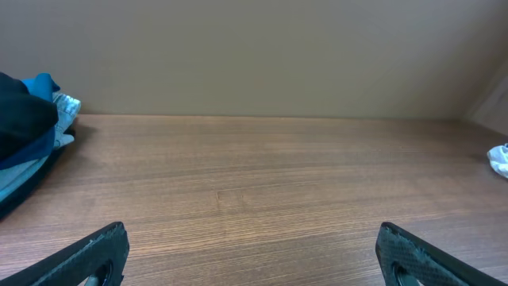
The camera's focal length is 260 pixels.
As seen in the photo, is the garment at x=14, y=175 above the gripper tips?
Yes
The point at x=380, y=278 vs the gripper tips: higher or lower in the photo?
Lower
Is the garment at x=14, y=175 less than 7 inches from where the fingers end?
No
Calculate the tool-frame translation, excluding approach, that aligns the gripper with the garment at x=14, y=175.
11.8 inches left / 4.1 inches down
